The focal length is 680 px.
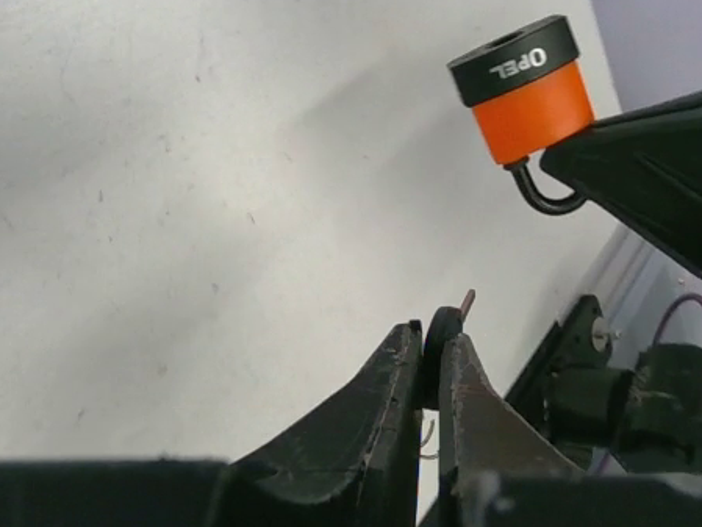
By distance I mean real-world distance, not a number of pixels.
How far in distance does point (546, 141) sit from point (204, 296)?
16.9cm

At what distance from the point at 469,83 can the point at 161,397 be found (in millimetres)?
186

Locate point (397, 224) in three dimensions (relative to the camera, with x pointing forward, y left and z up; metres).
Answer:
(0.405, -0.029, 0.023)

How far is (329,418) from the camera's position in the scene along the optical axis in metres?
0.096

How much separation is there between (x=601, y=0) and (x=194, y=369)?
1.685 feet

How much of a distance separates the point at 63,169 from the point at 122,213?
28mm

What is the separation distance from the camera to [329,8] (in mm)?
366

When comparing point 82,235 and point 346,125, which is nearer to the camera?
point 82,235

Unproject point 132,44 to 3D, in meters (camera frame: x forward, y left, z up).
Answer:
(0.296, 0.089, 0.090)

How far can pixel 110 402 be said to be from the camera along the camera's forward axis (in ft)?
0.958

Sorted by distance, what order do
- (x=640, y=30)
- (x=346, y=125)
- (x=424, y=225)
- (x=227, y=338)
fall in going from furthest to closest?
(x=640, y=30) → (x=424, y=225) → (x=346, y=125) → (x=227, y=338)

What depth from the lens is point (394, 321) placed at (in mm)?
404

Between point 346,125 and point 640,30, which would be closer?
point 346,125

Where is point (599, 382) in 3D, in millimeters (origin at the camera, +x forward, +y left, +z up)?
(473, -181, -87)

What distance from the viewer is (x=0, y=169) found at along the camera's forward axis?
0.265 meters

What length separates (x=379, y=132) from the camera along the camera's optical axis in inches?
15.48

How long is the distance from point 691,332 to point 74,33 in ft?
2.191

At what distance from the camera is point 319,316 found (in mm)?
365

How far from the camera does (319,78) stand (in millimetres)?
363

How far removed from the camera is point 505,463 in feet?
0.250

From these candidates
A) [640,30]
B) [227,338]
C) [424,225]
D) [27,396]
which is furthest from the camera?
[640,30]

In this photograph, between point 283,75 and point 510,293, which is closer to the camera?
point 283,75

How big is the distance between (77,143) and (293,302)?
0.409 ft
